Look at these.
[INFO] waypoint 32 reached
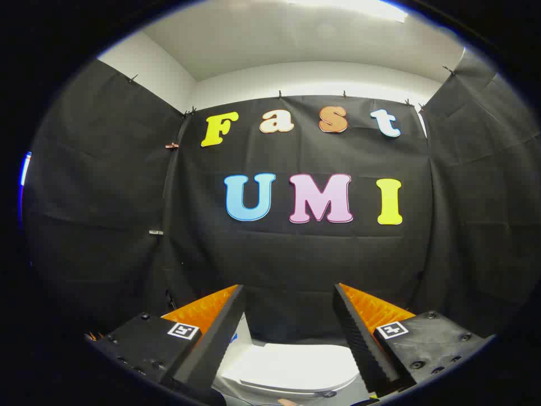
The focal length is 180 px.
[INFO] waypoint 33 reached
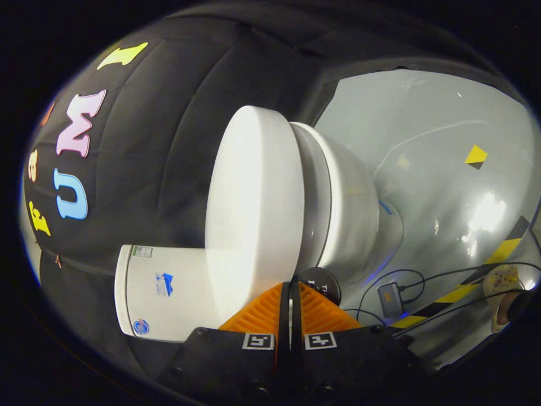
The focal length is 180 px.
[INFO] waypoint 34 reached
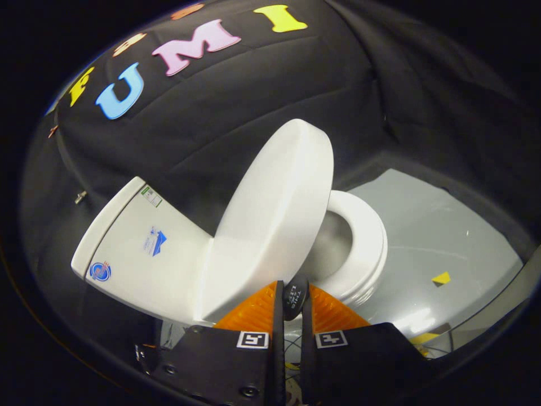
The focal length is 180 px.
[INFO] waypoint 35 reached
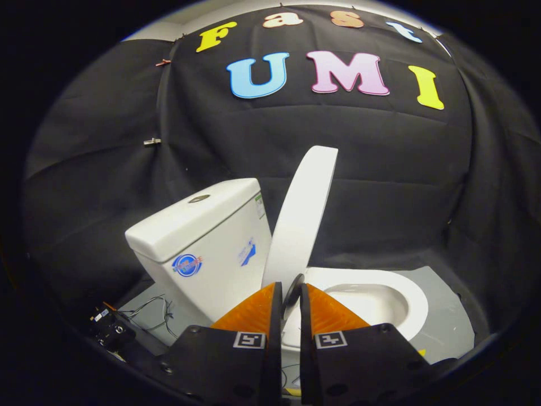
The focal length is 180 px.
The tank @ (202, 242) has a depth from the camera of 0.26 m.
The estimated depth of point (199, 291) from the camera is 0.24 m.
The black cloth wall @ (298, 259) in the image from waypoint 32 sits 0.90 m from the camera.
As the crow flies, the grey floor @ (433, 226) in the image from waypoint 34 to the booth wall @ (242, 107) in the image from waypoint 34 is 0.86 m.
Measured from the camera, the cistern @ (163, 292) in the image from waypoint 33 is 0.33 m away.
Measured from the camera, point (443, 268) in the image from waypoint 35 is 0.62 m away.
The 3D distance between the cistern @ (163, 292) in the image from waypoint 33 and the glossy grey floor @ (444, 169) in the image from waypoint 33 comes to 0.70 m.
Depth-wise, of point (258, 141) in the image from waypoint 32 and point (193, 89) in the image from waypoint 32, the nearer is point (258, 141) in the image from waypoint 32.
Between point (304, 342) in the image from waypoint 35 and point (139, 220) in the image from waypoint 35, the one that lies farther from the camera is point (139, 220) in the image from waypoint 35.
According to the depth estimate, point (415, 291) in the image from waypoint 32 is 0.72 m from the camera.
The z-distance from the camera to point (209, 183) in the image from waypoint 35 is 0.93 m.
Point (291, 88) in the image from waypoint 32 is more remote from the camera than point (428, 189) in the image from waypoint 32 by 0.58 m.
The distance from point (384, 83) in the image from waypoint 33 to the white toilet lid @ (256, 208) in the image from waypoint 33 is 0.63 m.
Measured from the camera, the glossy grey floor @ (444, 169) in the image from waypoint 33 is 0.25 m away.
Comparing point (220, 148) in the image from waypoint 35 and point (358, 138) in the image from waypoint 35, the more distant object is point (220, 148) in the image from waypoint 35.
